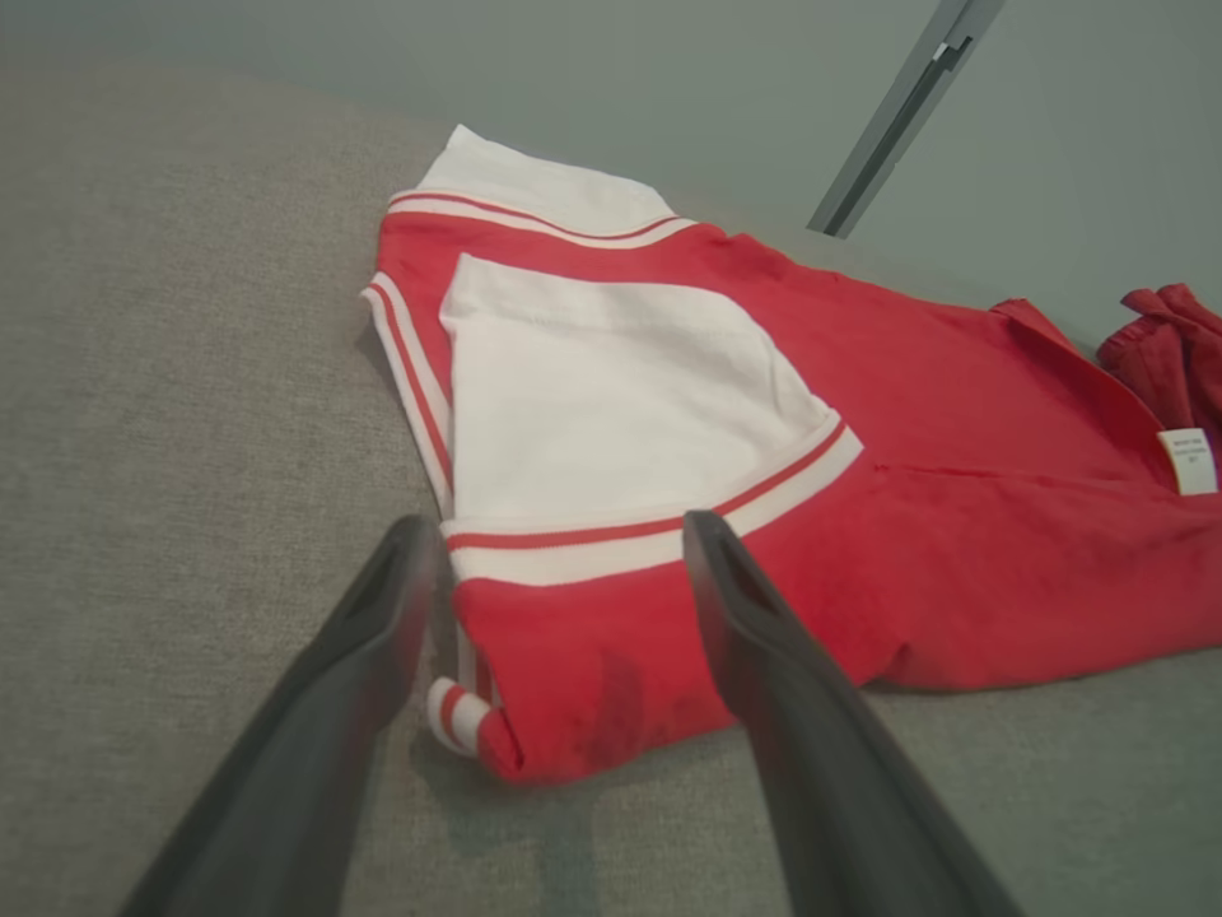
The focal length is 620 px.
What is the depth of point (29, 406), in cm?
15.4
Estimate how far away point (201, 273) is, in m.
0.203
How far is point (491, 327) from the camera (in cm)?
20.7
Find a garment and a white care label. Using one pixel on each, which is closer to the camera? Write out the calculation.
Garment: pixel (651, 373), depth ≈ 21.0 cm
White care label: pixel (1183, 441), depth ≈ 28.3 cm
Compare the depths: 21.0 < 28.3
Closer: garment
